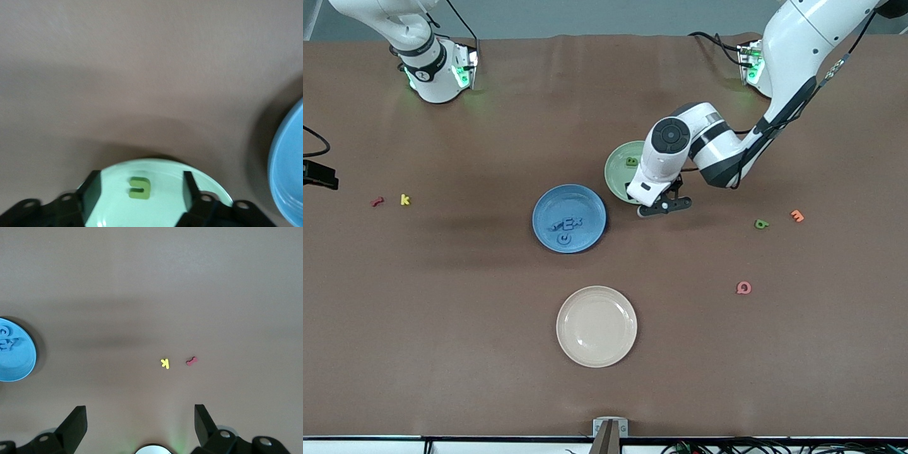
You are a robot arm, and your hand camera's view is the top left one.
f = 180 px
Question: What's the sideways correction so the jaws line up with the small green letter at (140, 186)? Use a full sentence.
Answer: Laterally, the small green letter at (140, 186) lies away from the gripper tips by 0.4 cm left.

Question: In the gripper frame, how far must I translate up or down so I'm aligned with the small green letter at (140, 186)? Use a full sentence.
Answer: In the eye-in-hand camera, the up/down gap between the gripper's aim and the small green letter at (140, 186) is 2.1 cm down.

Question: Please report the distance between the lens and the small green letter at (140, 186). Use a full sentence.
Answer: Measured from the camera, the small green letter at (140, 186) is 20.4 cm away.

